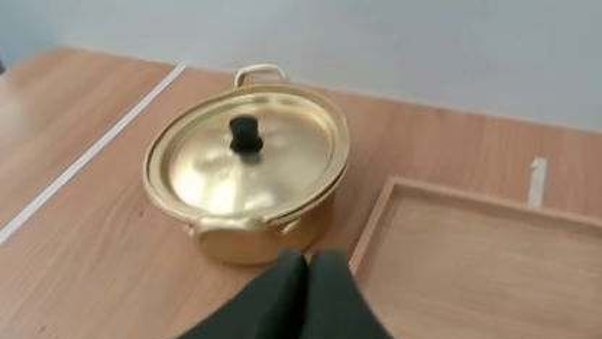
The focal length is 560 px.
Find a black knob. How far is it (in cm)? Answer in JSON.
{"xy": [246, 141], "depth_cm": 45.0}
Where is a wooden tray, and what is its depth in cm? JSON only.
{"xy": [491, 289], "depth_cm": 42.8}
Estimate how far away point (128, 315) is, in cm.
42.8
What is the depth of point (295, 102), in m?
0.512
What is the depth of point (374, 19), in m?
0.590
